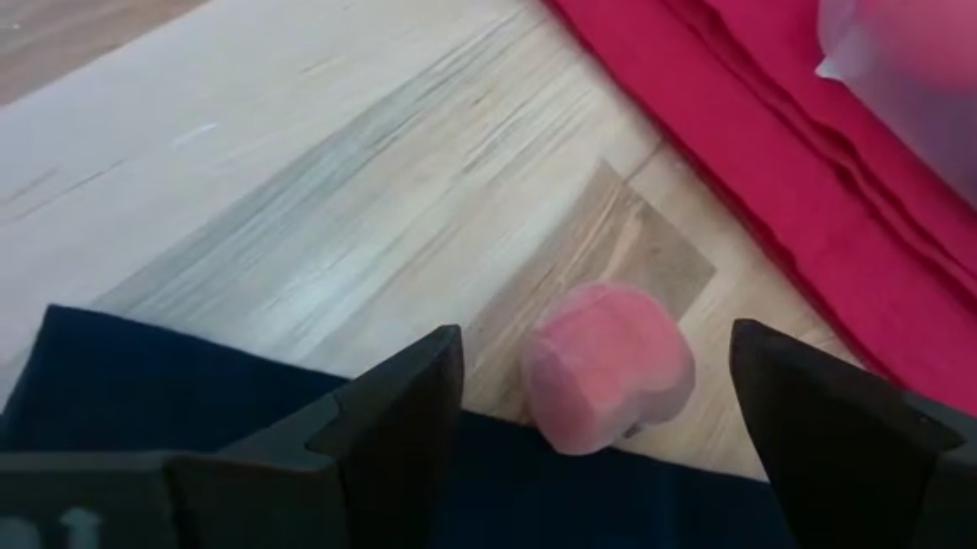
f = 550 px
fingertips → the pink fruit: 0.3 inches.
